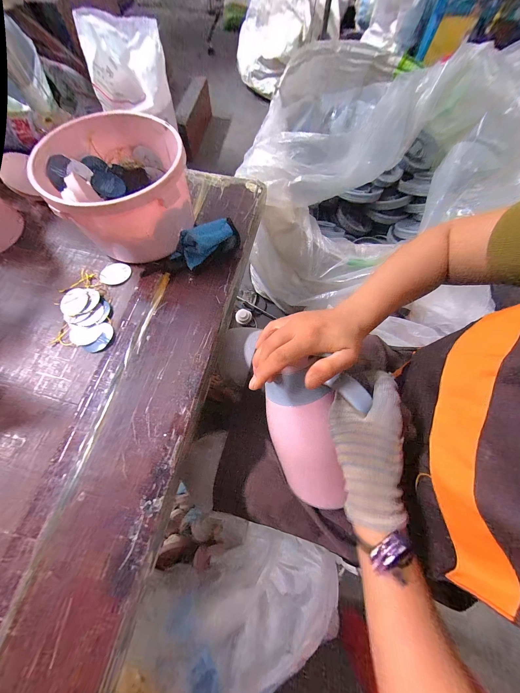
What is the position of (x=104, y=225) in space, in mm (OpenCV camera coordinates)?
(-239, -186, 349)

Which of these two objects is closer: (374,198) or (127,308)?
(127,308)

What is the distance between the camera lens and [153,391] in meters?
0.351

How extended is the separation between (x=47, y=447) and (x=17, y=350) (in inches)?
6.99

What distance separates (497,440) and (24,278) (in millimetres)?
697

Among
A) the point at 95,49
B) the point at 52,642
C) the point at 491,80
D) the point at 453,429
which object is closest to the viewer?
the point at 453,429

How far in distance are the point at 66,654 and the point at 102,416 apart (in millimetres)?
252

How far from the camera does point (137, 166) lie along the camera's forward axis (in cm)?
45.0

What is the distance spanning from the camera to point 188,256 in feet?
1.360

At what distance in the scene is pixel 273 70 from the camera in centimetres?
166.0

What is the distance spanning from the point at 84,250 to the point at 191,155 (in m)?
1.893

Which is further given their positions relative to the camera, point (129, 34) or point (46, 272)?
point (129, 34)

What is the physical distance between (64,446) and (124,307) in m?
0.228

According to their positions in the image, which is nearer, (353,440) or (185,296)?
(353,440)

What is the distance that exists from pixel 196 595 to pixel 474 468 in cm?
68.4

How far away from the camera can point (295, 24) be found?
5.459 ft

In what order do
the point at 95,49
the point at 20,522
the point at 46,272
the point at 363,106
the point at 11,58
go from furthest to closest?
the point at 11,58, the point at 95,49, the point at 363,106, the point at 46,272, the point at 20,522

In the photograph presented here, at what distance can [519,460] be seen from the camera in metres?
0.160

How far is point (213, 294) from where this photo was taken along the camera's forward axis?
414 mm

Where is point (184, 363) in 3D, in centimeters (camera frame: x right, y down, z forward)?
(-12.2, 2.8, 36.6)

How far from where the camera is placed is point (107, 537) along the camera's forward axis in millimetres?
285

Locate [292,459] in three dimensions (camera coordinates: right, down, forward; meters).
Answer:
(0.053, 0.181, 0.363)

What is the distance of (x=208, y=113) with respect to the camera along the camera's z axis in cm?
161.6
